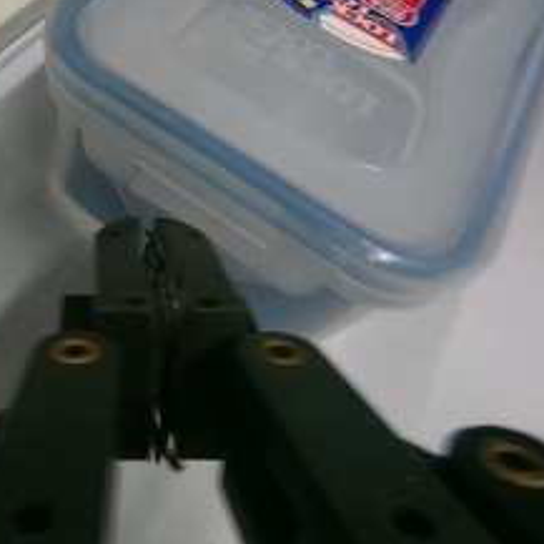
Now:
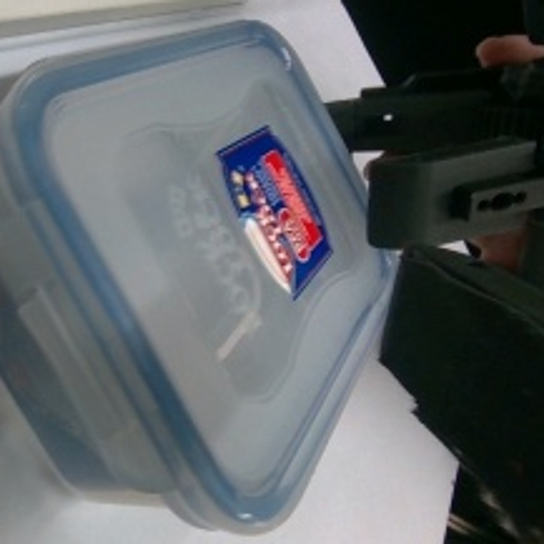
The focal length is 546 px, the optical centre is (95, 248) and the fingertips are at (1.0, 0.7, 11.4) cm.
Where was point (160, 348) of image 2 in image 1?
[264, 158]
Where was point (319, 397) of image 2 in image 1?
[491, 142]
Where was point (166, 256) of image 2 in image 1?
[241, 84]
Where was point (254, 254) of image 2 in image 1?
[341, 43]
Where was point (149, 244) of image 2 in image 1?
[218, 82]
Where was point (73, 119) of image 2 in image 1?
[107, 20]
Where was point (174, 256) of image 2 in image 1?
[249, 81]
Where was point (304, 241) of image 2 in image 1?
[404, 6]
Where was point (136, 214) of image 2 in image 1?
[196, 64]
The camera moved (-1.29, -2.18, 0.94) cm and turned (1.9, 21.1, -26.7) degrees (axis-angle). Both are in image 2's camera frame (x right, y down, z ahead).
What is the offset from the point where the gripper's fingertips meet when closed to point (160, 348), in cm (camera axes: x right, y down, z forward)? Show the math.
In image 1: (264, 158)
Lens distortion: small
With the camera's turn undone = (264, 158) rotated by (-1.9, -21.1, 26.7) degrees = (81, 216)
Shift in y = 216 - 348 = -132 px
Pixels from centre = 216 - 248 = -32 px
Depth = (focal length * move down - pixels from centre * move ahead) / shift = (546 * (-2.18) - (-32) * 0.94) / (-132) = (-1190.28 - (-30.08)) / (-132) = -1160.2 / (-132) = 8.8 cm
Right of the camera = (x - centre x) * depth / focal length = (160 - 95) * 8.8 / 546 = 1.0 cm
Down from the camera = (y - centre y) * depth / focal length = (348 - 248) * 8.8 / 546 = 1.6 cm
Offset = (right, down, depth) - fingertips = (1.0, 1.6, 8.8) - (1.0, 0.7, 11.4) = (0.0, 0.9, -2.6) cm
Would the fingertips close on that exact spot? maybe
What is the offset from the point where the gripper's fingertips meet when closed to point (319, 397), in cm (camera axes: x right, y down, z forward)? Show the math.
In image 1: (491, 142)
Lens distortion: small
With the camera's turn undone = (491, 142) rotated by (-1.9, -21.1, 26.7) degrees = (245, 292)
Shift in y = 292 - 397 = -105 px
Pixels from centre = 292 - 248 = 44 px
Depth = (focal length * move down - pixels from centre * move ahead) / shift = (546 * (-2.18) - 44 * 0.94) / (-105) = (-1190.28 - 41.36) / (-105) = -1231.64 / (-105) = 11.7 cm
Right of the camera = (x - centre x) * depth / focal length = (319 - 95) * 11.7 / 546 = 4.8 cm
Down from the camera = (y - centre y) * depth / focal length = (397 - 248) * 11.7 / 546 = 3.2 cm
Offset = (right, down, depth) - fingertips = (4.8, 3.2, 11.7) - (1.0, 0.7, 11.4) = (3.8, 2.5, 0.3) cm
Would the fingertips close on that exact spot? no
